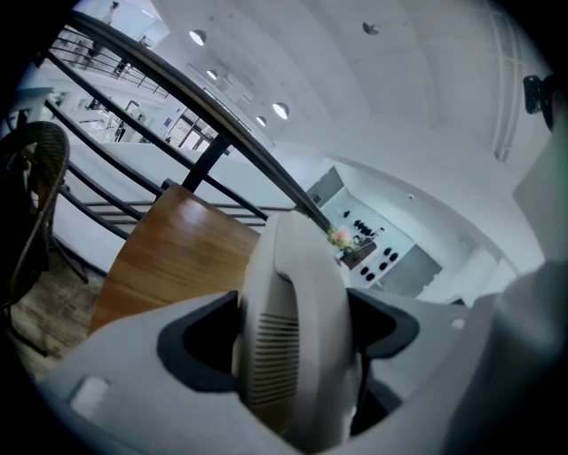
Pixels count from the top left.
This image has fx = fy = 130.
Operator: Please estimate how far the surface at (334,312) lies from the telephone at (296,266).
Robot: About 40 millimetres
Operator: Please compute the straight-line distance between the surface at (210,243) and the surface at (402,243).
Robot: About 4776 millimetres
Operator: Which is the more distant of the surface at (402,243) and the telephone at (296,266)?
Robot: The surface at (402,243)
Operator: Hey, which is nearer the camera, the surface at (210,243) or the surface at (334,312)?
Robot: The surface at (334,312)
